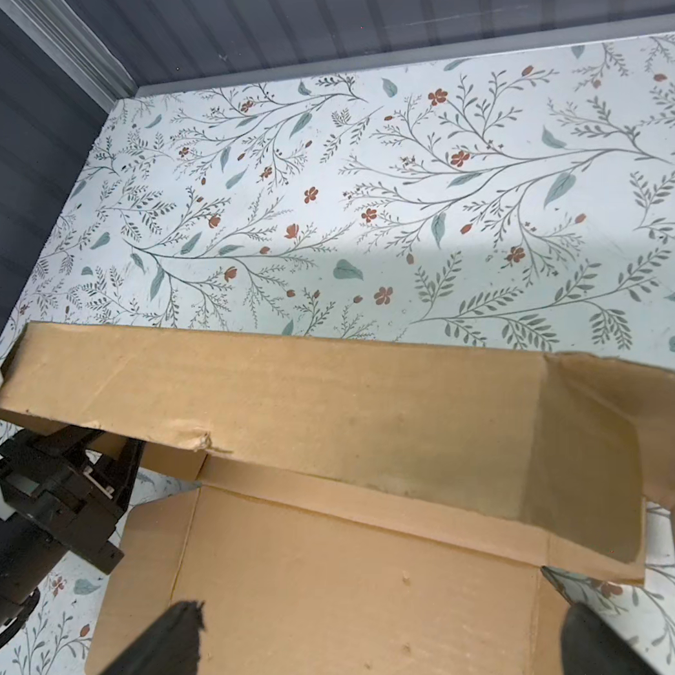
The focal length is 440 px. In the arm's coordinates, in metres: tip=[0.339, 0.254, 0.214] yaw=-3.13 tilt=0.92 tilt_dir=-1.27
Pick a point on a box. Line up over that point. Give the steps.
Box: at (400, 472)
Spot straight below the gripper: (487, 590)
Gap right in the image ~ 0.000 m
Gap up in the image ~ 0.035 m
Image right, in the arm's axes = (cos(yaw), sin(yaw)) = (cos(-3.13), sin(-3.13)) = (-1.000, -0.012)
Image up, in the arm's axes = (-sin(yaw), cos(yaw)) = (0.012, -1.000)
Move = gap right * image right + gap up * image up = 0.000 * (-1.000, -0.012) + 0.035 * (0.012, -1.000) = (0.000, -0.035) m
New position = tip + move = (0.339, 0.254) + (0.000, -0.035) = (0.339, 0.219) m
Length of the move = sqrt(0.000**2 + (-0.035)**2) = 0.035 m
Lined up before the move (within 0.02 m)? 0.035 >= 0.02, so no
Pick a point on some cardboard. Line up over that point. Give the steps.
Cardboard: at (533, 440)
Spot straight below the gripper: (487, 590)
Gap right in the image ~ 0.037 m
Gap up in the image ~ 0.042 m
Image right, in the arm's axes = (cos(yaw), sin(yaw)) = (cos(-3.13), sin(-3.13)) = (-1.000, -0.012)
Image up, in the arm's axes = (-sin(yaw), cos(yaw)) = (0.012, -1.000)
Move = gap right * image right + gap up * image up = 0.037 * (-1.000, -0.012) + 0.042 * (0.012, -1.000) = (-0.036, -0.042) m
New position = tip + move = (0.339, 0.254) + (-0.036, -0.042) = (0.303, 0.212) m
Length of the move = sqrt((-0.036)**2 + (-0.042)**2) = 0.055 m
Lined up before the move (within 0.02 m)? 0.055 >= 0.02, so no
